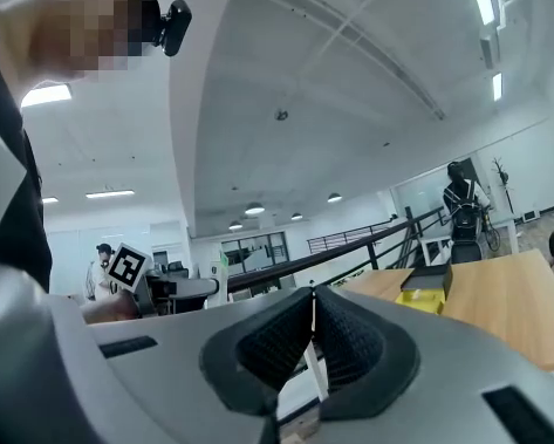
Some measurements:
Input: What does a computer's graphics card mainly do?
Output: It renders the images, video and animations that are shown on a screen.
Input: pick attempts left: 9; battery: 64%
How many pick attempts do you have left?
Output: 9 pick attempts
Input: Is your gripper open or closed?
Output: It's closed, or nearly so.
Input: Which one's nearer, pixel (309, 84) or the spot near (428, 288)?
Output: the spot near (428, 288)
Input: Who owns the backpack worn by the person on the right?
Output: I can't tell from the photo who owns that backpack.
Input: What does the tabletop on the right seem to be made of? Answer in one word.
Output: Wood
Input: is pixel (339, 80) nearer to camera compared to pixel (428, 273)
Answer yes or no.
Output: no
